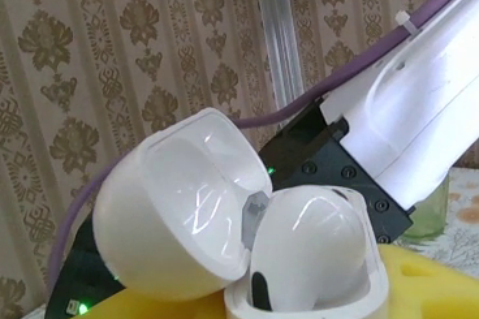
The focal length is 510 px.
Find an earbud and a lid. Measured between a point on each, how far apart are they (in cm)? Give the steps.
Earbud: at (309, 245), depth ≈ 6.5 cm
Lid: at (173, 205), depth ≈ 5.9 cm
Gap across the image ≈ 1.7 cm
Depth gap = 6.5 − 5.9 = 0.6 cm
Straight-line distance = √(gap across the image² + depth gap²) = √(1.7² + 0.6²) = 1.8 cm
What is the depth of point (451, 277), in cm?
7.4
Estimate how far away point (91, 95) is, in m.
0.659
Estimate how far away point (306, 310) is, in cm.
6.3
